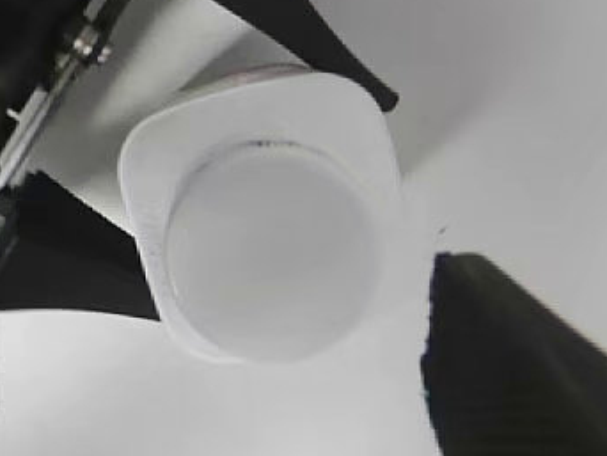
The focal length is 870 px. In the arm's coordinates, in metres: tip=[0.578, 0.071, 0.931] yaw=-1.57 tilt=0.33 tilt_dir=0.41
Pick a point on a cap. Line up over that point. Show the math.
Cap: at (270, 249)
Where the gripper would land: (235, 261)
Error right in the picture ≈ 0.006 m
Error up in the picture ≈ 0.003 m
Picture right, in the arm's axes = (cos(yaw), sin(yaw)) = (cos(-1.57), sin(-1.57)) = (0.001, -1.000)
Picture up, in the arm's axes = (-sin(yaw), cos(yaw)) = (1.000, 0.001)
Move = error right × picture right + error up × picture up = 0.006 × (0.001, -1.000) + 0.003 × (1.000, 0.001) = (0.003, -0.006) m
New position = tip + move = (0.578, 0.071) + (0.003, -0.006) = (0.581, 0.065) m
Length of the move = √(0.003² + (-0.006)²) = 0.007 m
Lined up to begin with (within 0.02 m)? 0.007 < 0.02, so yes
